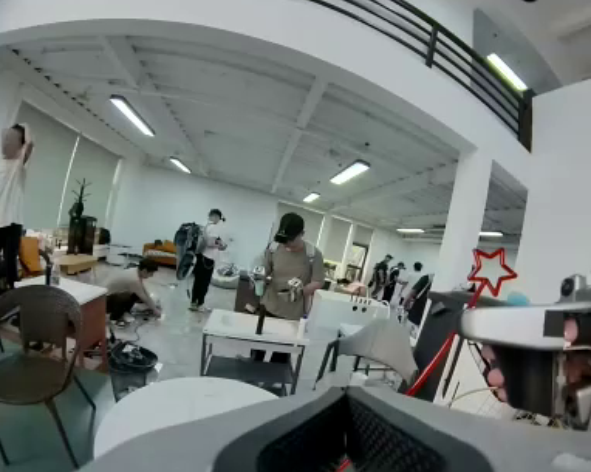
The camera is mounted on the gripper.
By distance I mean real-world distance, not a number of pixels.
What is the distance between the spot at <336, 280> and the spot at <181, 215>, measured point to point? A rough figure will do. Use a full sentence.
The spot at <336, 280> and the spot at <181, 215> sit about 13 ft from each other.
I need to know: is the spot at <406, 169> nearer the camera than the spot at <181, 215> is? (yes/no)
yes
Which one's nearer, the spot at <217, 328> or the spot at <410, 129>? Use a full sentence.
From the camera's viewpoint, the closer of the spot at <217, 328> and the spot at <410, 129> is the spot at <217, 328>.
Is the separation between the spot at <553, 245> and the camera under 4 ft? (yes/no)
no
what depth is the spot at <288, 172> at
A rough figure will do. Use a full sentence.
The range from the camera to the spot at <288, 172> is 16 ft.
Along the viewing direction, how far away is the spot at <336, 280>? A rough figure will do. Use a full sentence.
From the viewpoint of this photo, the spot at <336, 280> is 16 ft away.
